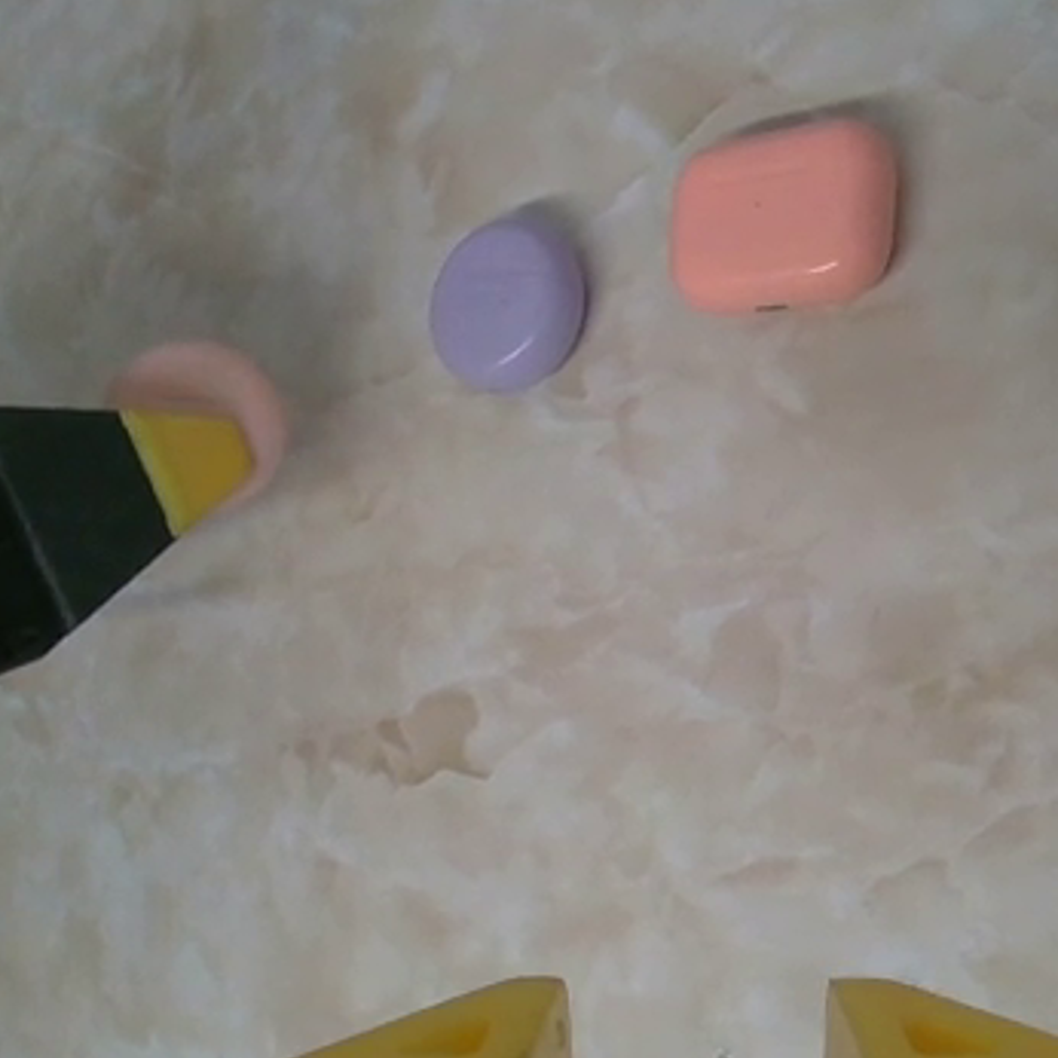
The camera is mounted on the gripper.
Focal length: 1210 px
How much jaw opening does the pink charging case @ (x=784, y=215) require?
5.8 centimetres
